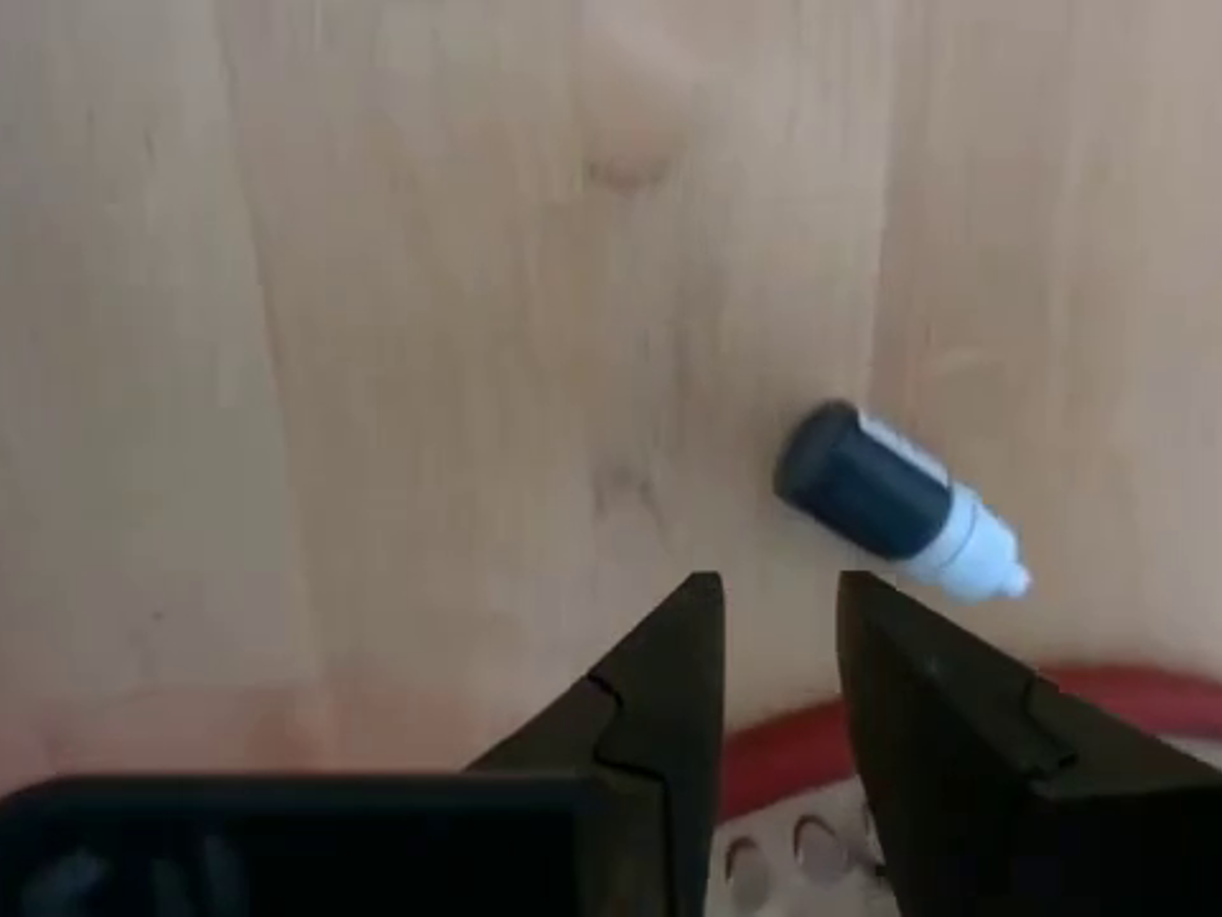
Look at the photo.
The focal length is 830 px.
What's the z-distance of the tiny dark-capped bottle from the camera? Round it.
About 13 cm
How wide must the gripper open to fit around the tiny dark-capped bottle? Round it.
About 2 cm
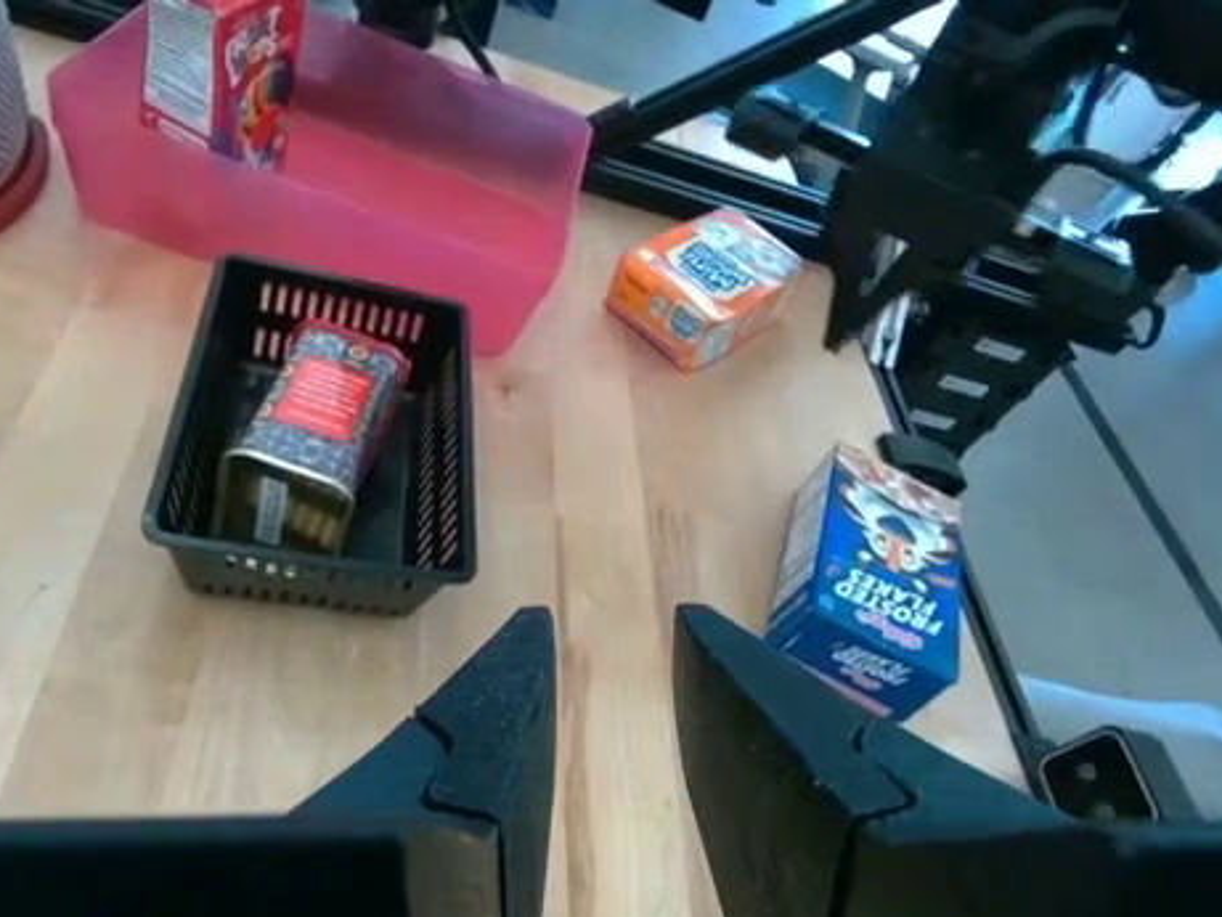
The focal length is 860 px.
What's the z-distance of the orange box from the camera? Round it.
About 50 cm
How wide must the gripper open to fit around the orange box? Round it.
About 8 cm
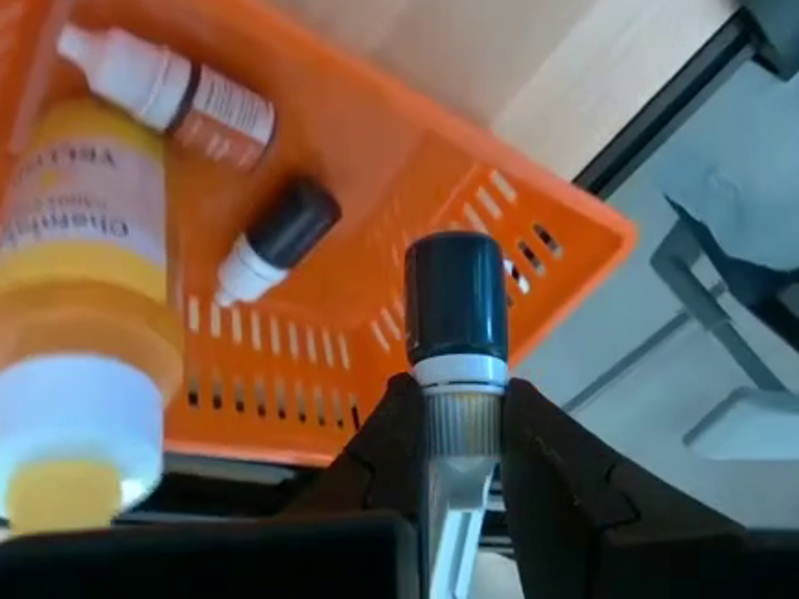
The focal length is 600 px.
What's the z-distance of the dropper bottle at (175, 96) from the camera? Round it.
About 14 cm
